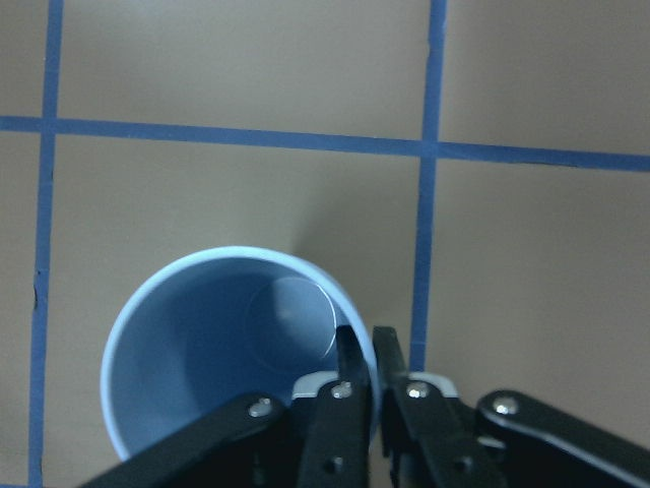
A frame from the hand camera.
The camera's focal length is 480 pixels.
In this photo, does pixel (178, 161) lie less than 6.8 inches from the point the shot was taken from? No.
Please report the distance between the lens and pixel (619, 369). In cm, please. I'd say 27.9 centimeters.
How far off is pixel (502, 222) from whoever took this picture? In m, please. Around 0.279 meters.
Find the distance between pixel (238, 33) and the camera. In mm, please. The camera is 283 millimeters from pixel (238, 33).
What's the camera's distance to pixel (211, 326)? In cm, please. Close to 22.2 centimeters.
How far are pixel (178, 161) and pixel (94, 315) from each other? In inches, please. It comes to 4.3 inches.
